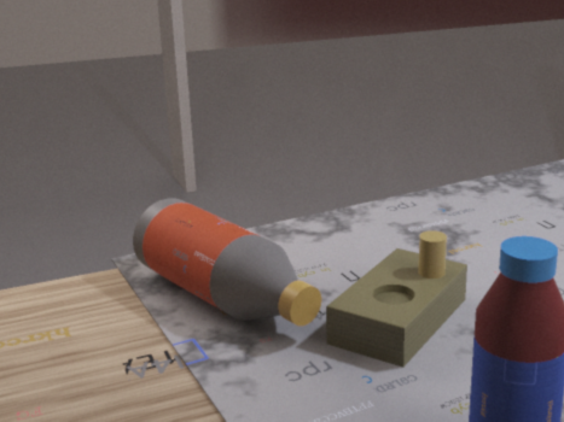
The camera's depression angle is 22°.
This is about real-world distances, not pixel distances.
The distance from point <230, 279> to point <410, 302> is 13.1 centimeters.
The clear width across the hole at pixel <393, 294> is 3.1 centimeters.
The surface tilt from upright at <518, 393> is 0°.
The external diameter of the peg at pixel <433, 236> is 2.1 centimeters.
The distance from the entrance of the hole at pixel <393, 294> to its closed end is 0.6 centimeters.
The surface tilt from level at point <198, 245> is 43°.
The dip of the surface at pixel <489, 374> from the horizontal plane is 90°.
